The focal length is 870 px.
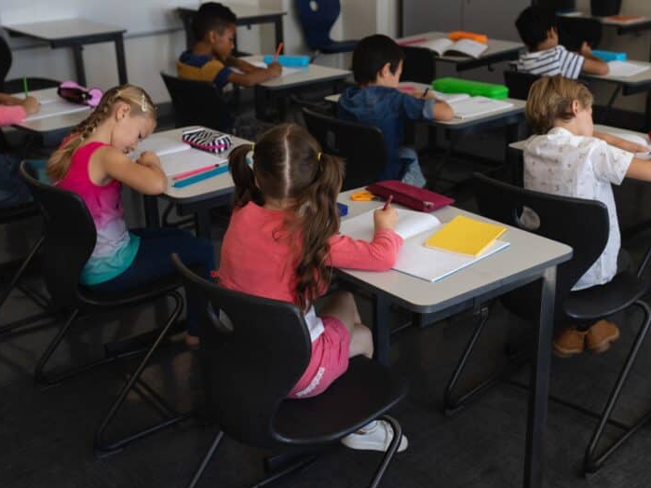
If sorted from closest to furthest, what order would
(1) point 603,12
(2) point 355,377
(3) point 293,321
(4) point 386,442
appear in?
(3) point 293,321
(2) point 355,377
(4) point 386,442
(1) point 603,12

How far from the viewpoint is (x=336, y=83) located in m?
4.61

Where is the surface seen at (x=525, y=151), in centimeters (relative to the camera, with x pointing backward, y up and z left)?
(-265, 29, -62)

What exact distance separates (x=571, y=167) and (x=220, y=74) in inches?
93.2

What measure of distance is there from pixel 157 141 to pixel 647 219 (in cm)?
258

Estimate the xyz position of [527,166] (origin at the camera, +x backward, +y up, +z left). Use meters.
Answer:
(-2.66, 0.24, -0.63)

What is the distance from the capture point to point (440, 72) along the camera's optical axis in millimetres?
7275

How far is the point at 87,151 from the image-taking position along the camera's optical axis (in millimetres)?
2697

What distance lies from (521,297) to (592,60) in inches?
101

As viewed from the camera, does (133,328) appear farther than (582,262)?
Yes

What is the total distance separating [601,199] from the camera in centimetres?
261

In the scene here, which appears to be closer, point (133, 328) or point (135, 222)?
point (133, 328)

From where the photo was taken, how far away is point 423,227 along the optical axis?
2255mm

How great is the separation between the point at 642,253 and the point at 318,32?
13.7 feet

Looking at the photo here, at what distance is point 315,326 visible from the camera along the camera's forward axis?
2.15 meters

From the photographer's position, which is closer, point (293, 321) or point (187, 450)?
point (293, 321)

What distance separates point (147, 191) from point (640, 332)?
1522 mm

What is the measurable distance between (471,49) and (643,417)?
9.94ft

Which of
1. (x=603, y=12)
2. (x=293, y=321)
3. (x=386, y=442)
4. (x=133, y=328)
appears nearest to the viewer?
(x=293, y=321)

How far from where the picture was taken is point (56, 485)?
2573mm

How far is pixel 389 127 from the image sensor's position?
11.7 ft

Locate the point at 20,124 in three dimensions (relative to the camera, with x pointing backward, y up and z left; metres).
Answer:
(-3.61, 0.49, 1.25)

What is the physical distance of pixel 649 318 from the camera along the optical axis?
2.49 m
